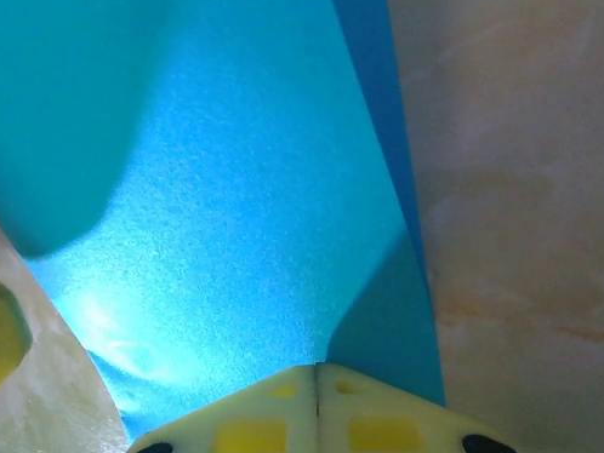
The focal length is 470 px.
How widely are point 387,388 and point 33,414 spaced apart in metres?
0.162

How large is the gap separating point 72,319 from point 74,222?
0.035 m

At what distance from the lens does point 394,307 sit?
0.080 m

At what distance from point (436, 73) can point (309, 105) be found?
20mm

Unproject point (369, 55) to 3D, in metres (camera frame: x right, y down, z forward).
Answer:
(0.010, -0.025, 0.067)

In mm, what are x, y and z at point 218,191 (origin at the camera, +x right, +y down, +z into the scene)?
(-16, -7, 91)

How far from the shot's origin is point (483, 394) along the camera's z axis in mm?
77

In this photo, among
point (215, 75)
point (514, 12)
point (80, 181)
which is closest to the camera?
point (514, 12)

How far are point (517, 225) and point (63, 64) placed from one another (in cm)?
9.7

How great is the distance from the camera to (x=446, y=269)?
74 millimetres

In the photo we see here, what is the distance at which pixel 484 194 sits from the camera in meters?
0.067

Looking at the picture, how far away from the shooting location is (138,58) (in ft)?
0.291

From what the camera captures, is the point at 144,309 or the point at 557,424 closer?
the point at 557,424

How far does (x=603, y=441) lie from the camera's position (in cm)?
7.0

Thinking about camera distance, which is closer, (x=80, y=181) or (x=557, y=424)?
(x=557, y=424)

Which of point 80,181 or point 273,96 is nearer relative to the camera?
point 273,96

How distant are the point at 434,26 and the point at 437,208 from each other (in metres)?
0.026

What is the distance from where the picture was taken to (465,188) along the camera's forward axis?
6.8 centimetres

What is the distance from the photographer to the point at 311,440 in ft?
0.216

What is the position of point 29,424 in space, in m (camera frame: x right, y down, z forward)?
(-0.107, 0.077, 0.188)

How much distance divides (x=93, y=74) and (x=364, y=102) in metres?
0.061

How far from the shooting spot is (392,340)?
8.3cm

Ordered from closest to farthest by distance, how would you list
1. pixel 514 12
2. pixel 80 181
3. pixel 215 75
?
1. pixel 514 12
2. pixel 215 75
3. pixel 80 181
